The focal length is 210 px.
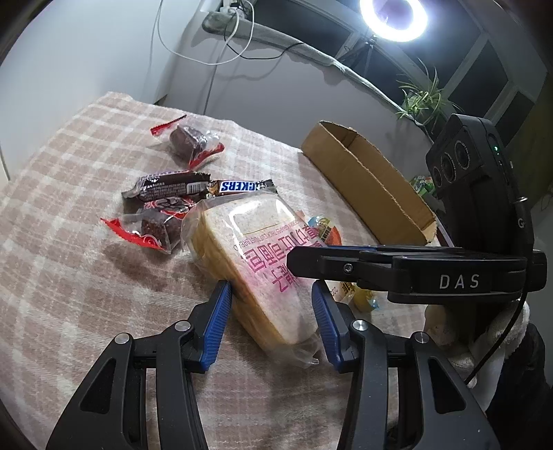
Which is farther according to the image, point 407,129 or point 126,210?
point 407,129

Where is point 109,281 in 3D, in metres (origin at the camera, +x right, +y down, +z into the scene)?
(-0.110, 0.035, 0.109)

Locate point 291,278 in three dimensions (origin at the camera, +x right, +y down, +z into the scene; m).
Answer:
(0.012, 0.030, 0.132)

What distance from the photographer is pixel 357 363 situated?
63 mm

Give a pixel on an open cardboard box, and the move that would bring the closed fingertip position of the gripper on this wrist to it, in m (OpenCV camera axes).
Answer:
(363, 187), offset (0.128, -0.095, 0.145)

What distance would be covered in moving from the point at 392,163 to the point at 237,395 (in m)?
0.968

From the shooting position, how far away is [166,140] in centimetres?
21.6

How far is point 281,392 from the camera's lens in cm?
11.6

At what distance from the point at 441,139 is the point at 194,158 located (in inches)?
8.71

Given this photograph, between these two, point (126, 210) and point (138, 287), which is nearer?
point (138, 287)

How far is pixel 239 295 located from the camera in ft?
0.392

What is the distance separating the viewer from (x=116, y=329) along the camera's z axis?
9.5cm

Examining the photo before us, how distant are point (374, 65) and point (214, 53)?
587 mm

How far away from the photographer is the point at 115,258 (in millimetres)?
120

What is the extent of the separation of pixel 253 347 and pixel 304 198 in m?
0.188

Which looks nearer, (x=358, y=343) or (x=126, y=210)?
(x=358, y=343)

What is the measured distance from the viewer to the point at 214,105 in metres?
0.610

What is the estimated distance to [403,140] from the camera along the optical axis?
2.300ft
